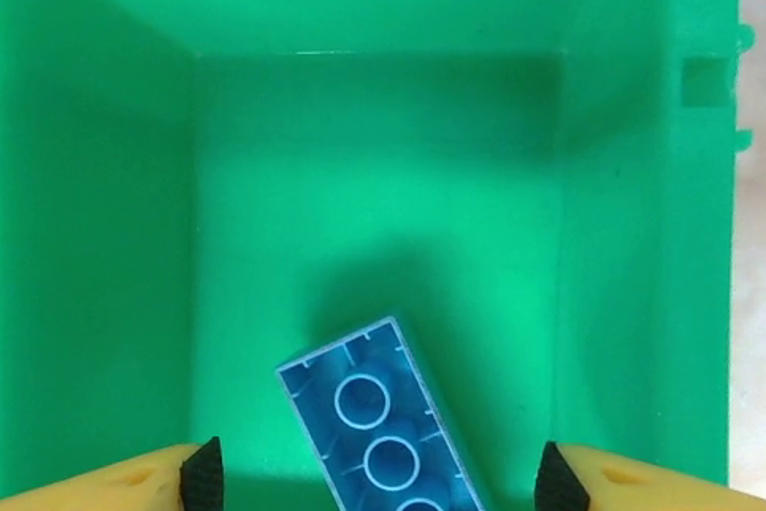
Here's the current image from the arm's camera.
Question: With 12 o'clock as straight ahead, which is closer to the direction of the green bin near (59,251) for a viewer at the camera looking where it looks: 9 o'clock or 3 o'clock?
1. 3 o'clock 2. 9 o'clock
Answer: 2

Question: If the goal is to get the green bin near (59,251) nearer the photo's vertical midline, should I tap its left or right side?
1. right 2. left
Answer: 2

